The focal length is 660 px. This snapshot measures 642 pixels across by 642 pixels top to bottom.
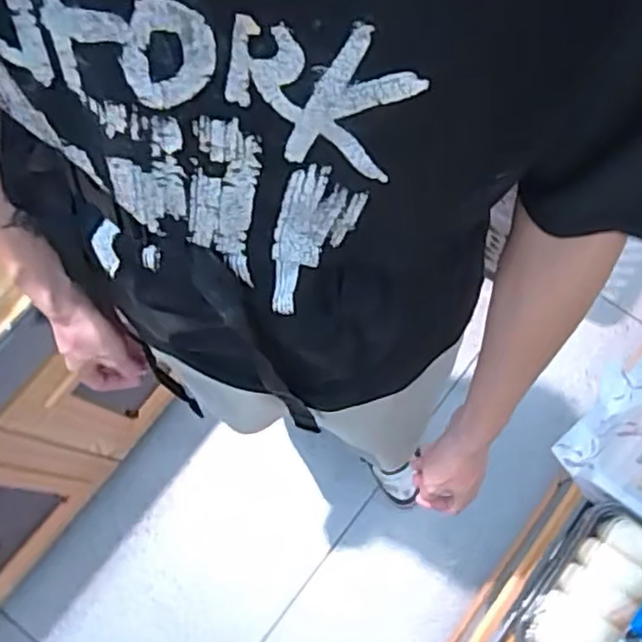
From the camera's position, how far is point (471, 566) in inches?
45.24

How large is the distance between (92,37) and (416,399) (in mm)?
632

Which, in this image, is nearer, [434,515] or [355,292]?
[355,292]

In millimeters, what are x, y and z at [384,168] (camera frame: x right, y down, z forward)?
(29, -64, 287)

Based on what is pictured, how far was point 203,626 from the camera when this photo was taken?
3.981 feet

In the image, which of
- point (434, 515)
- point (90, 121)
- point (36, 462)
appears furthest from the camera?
point (434, 515)

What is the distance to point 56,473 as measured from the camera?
3.632 ft

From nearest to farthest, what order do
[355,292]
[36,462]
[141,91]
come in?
1. [141,91]
2. [355,292]
3. [36,462]

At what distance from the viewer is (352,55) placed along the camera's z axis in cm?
22.7

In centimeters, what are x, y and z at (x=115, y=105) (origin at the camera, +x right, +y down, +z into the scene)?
(-7.7, -8.2, 28.3)

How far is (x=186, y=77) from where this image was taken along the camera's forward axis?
0.258 m

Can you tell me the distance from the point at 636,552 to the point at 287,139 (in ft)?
1.497

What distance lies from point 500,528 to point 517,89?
42.13 inches

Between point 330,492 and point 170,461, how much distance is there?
0.308 m

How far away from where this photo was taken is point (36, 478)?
1079mm

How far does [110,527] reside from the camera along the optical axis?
1.275 metres

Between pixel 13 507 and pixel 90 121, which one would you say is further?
pixel 13 507

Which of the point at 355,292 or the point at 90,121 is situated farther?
the point at 355,292

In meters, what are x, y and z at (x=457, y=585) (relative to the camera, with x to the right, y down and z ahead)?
(0.251, 0.485, 1.142)

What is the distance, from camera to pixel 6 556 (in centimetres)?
113.4

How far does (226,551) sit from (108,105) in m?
1.108

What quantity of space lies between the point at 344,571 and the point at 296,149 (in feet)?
3.479

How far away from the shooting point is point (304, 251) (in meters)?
0.369
